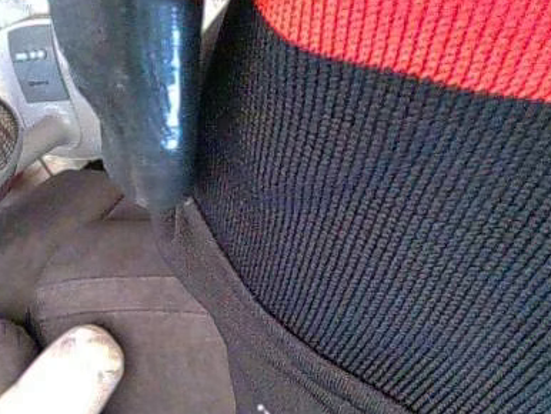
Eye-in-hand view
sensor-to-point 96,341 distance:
531 millimetres.
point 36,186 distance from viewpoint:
815 millimetres.
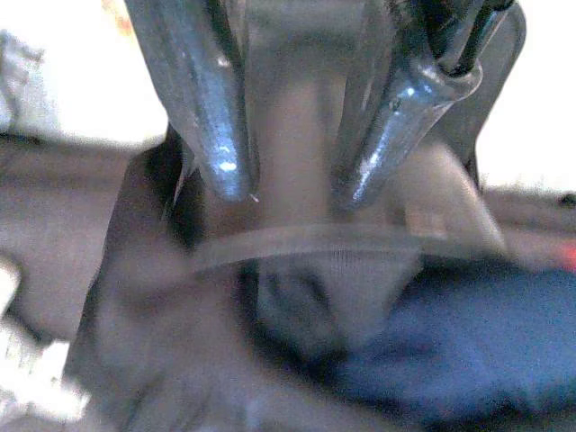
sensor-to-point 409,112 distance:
65 millimetres.
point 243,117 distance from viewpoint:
67 millimetres.
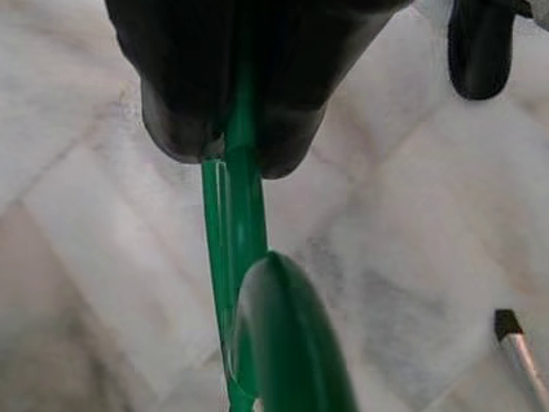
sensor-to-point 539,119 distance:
636 millimetres.
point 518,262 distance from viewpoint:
657 millimetres.
